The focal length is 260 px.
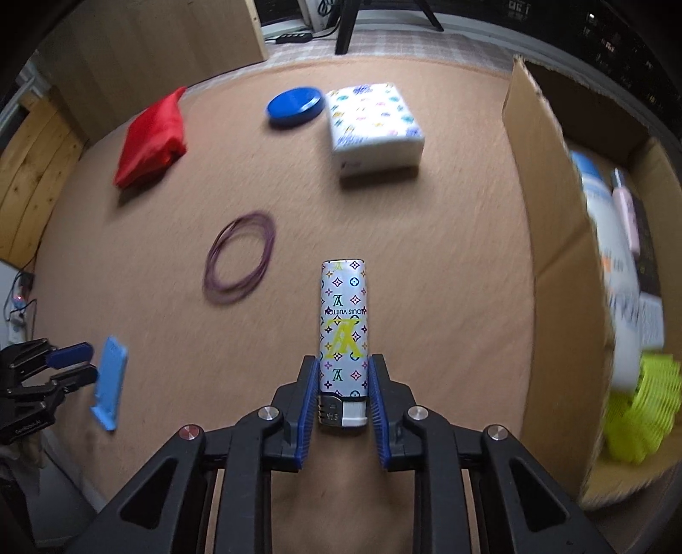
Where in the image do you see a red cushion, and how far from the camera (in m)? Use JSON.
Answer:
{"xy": [149, 141], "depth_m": 0.165}

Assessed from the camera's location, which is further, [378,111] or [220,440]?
[378,111]

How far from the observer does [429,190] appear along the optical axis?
14.2 centimetres

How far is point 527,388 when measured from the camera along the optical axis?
0.105 meters

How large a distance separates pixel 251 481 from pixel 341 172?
0.159m

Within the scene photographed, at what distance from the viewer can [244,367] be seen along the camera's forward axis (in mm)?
134

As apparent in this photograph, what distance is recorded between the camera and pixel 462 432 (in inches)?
2.69

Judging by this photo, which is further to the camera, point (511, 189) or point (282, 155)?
point (282, 155)

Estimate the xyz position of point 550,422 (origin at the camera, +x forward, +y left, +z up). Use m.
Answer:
(0.085, -0.100, -0.060)

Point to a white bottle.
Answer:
(605,239)

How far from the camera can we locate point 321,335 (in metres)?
0.119

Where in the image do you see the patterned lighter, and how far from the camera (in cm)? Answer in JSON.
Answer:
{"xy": [343, 324], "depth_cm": 11.8}

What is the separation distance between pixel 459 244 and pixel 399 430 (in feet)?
0.336

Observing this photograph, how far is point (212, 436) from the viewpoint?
6.7cm

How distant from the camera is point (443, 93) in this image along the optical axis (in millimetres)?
164

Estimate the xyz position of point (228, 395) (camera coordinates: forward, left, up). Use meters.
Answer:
(0.132, 0.063, -0.055)

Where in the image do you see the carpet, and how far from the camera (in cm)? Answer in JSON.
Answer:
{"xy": [426, 256], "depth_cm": 13.2}

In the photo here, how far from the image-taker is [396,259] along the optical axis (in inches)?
5.30

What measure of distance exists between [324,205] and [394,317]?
78 mm

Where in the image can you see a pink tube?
(625, 213)

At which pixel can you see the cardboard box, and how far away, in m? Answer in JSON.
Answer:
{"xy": [550, 239], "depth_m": 0.107}

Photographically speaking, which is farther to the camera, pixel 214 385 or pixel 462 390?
pixel 214 385

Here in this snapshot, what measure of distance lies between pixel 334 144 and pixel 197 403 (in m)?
0.173
